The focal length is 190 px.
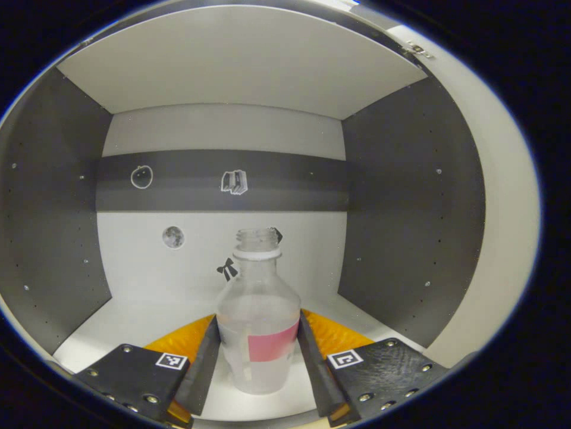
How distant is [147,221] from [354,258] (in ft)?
1.35

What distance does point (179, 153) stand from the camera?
0.930 ft

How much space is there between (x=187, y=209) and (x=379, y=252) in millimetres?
351

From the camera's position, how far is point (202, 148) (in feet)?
0.98

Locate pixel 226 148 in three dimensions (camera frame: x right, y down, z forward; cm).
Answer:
(-10.3, -13.7, 31.4)

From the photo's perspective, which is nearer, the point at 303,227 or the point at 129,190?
the point at 129,190

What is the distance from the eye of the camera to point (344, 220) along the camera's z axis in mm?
409

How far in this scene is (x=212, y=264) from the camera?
0.31 meters

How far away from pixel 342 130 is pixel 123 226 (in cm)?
52.2

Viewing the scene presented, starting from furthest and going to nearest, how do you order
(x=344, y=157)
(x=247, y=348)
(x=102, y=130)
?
(x=344, y=157) > (x=102, y=130) > (x=247, y=348)

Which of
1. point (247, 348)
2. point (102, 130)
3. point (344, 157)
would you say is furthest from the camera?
point (344, 157)

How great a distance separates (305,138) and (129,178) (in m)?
0.36

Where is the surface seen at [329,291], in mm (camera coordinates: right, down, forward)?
(110, 201, 409)

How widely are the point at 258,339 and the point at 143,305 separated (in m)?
0.32

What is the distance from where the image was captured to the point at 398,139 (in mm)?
255

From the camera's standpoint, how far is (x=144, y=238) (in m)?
0.27

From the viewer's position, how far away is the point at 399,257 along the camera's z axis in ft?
0.87

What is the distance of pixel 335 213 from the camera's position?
15.77 inches

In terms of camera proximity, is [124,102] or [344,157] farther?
[344,157]

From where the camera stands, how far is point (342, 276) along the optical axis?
1.342ft

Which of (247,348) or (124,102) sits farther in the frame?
(124,102)

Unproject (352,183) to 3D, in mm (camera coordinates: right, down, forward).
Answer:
(147, -76, 390)

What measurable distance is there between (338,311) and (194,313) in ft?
0.95
